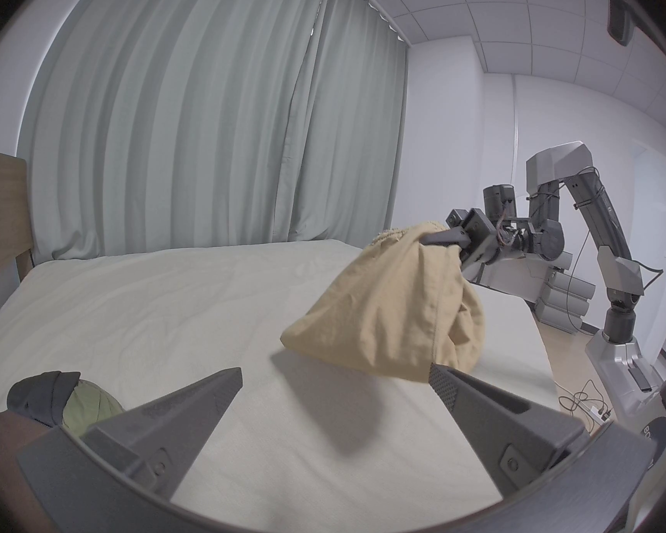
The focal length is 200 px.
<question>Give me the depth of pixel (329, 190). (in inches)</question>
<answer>58.9 in</answer>
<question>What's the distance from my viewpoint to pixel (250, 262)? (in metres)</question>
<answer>0.834 m</answer>
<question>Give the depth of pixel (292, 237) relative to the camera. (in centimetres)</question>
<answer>145.6 cm</answer>
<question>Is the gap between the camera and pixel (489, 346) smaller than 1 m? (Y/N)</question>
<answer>Y</answer>
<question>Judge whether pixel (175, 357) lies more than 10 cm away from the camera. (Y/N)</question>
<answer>Y</answer>
